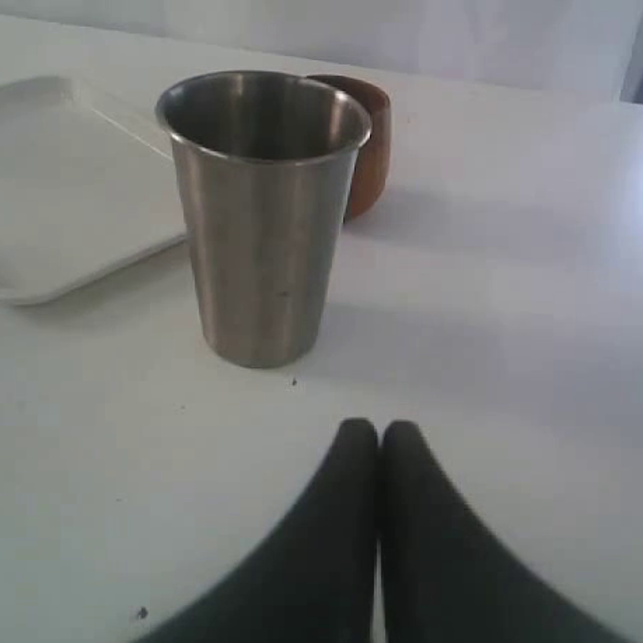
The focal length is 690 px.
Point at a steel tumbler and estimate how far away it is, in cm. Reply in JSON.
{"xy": [266, 210], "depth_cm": 26.6}
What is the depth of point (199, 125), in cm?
30.8
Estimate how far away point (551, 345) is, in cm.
38.8
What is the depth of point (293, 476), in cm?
29.8
